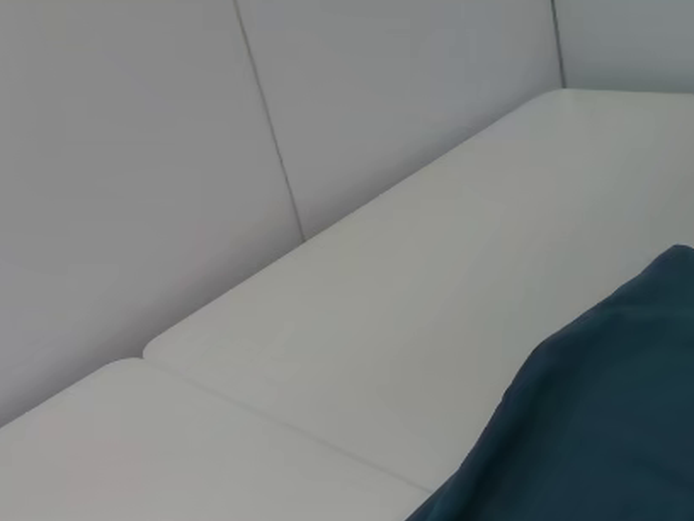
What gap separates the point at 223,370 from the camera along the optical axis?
32.49 inches

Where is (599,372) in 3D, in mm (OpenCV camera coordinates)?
(166, 74, 688)

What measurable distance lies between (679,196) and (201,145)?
1.365 ft

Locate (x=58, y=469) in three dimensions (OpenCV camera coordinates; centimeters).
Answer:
(-21.4, 15.5, 75.3)

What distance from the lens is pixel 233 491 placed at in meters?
0.676

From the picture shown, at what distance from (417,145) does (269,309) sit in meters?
0.300

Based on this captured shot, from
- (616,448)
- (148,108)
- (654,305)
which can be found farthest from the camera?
(148,108)

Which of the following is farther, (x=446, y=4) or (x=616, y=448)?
(x=446, y=4)

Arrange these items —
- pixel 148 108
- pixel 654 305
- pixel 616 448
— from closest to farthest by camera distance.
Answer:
pixel 616 448 → pixel 654 305 → pixel 148 108

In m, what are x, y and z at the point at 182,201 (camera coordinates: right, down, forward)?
(-0.149, -0.053, 0.929)

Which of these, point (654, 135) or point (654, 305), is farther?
point (654, 135)

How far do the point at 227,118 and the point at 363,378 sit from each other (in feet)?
1.009

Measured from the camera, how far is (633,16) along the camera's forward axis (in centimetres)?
110.5

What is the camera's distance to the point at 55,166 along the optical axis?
2.761 feet

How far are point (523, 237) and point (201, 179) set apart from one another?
291 mm

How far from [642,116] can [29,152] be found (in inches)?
23.88

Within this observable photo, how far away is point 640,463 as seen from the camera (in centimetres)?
60.4

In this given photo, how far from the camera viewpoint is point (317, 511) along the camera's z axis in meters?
0.638

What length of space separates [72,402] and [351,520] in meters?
0.315

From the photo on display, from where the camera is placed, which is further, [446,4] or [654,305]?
[446,4]

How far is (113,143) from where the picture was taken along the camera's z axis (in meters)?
0.871

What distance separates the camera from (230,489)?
0.679 m

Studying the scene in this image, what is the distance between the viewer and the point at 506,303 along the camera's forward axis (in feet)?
2.657
